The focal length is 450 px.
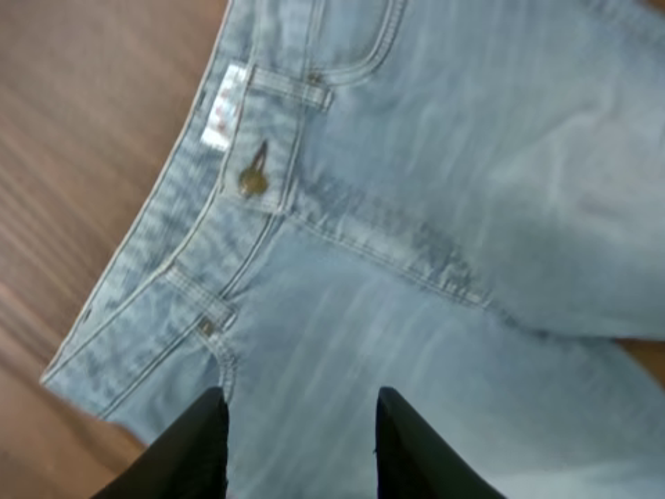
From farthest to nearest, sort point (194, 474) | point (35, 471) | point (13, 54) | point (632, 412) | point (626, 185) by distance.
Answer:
point (632, 412) > point (626, 185) > point (35, 471) > point (13, 54) > point (194, 474)

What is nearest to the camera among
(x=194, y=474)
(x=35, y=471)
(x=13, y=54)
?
(x=194, y=474)

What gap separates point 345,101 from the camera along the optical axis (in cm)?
29.3

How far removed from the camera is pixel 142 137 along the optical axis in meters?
0.26

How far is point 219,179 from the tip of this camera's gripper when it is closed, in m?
0.21

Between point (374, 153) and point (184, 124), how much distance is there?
12.3 cm

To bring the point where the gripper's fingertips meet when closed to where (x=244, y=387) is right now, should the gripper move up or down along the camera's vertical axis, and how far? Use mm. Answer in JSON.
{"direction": "down", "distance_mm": 58}

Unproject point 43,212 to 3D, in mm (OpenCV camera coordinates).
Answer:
(-168, -21, 250)

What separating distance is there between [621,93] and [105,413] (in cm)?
42.9

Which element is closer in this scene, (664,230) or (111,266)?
(111,266)

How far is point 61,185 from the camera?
0.824 ft

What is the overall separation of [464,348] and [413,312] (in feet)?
0.17

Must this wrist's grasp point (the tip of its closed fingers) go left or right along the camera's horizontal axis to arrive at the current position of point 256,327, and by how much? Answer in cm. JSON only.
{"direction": "left", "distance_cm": 4.3}

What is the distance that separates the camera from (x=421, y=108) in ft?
1.01

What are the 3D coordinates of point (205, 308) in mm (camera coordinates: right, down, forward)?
(-81, 38, 282)

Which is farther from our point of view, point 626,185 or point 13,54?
point 626,185

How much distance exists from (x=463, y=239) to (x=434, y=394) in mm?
116

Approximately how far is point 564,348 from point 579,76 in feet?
0.68

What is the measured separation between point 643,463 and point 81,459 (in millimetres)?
449

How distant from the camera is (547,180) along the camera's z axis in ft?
1.12

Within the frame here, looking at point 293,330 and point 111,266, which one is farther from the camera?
point 293,330

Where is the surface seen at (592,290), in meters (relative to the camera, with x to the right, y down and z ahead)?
(0.204, 0.032, 0.364)

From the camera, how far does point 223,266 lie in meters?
0.28

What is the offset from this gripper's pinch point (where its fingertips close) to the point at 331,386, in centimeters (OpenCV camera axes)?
(0.6, 6.1, 21.7)

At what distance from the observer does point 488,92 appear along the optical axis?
0.32m

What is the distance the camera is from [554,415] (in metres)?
0.37

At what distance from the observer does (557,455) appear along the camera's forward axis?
37.4cm
